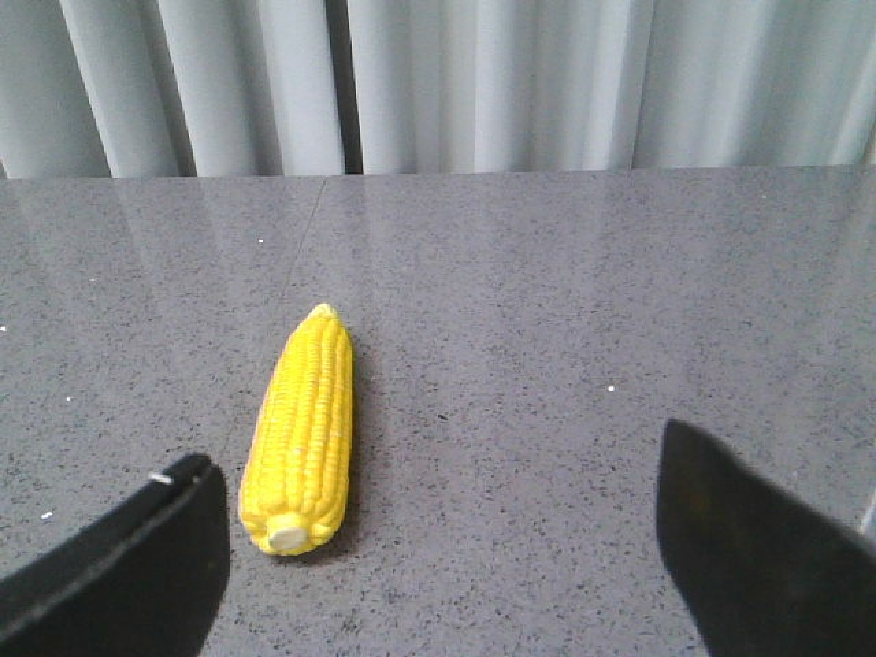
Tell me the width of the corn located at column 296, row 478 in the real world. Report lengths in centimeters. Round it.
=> approximately 5 cm
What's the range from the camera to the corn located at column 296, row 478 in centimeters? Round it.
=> approximately 30 cm
